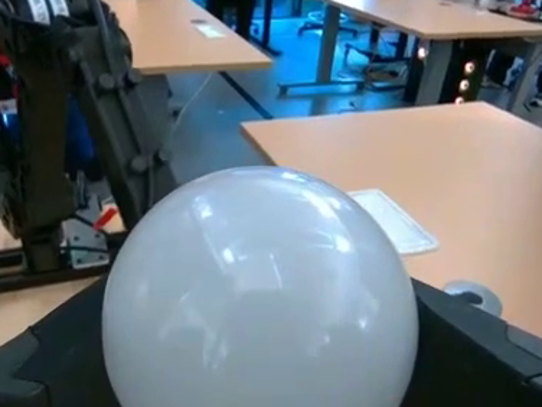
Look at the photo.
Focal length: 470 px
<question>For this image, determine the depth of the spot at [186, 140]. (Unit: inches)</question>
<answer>114.6in</answer>
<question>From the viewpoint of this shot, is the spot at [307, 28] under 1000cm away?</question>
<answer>Yes</answer>
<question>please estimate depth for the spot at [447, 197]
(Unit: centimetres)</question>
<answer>93.1cm</answer>
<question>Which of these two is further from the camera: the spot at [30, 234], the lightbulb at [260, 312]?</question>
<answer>The spot at [30, 234]</answer>
